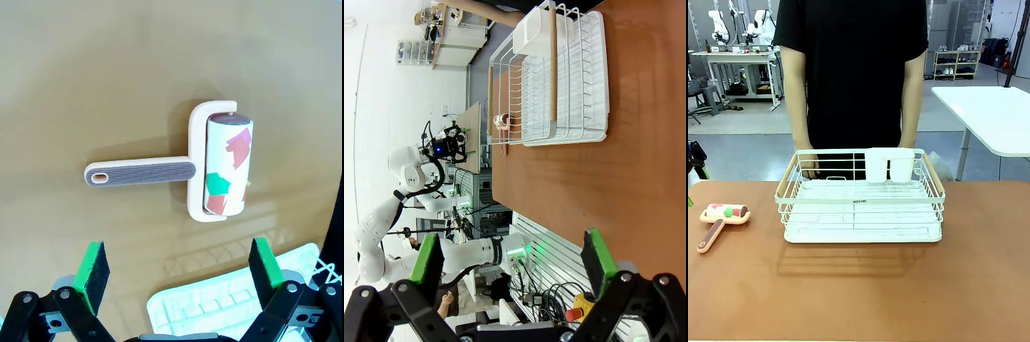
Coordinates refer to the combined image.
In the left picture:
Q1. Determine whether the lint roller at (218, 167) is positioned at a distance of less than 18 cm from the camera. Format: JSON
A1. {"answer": false}

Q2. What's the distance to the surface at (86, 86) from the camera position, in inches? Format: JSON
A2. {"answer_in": 9.1}

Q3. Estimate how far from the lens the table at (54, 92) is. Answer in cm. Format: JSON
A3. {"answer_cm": 22.5}

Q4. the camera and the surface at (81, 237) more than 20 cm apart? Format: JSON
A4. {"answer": true}

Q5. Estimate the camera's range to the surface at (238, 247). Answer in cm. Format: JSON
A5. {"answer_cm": 36.0}

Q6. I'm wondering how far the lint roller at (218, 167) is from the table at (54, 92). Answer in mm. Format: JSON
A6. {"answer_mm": 176}

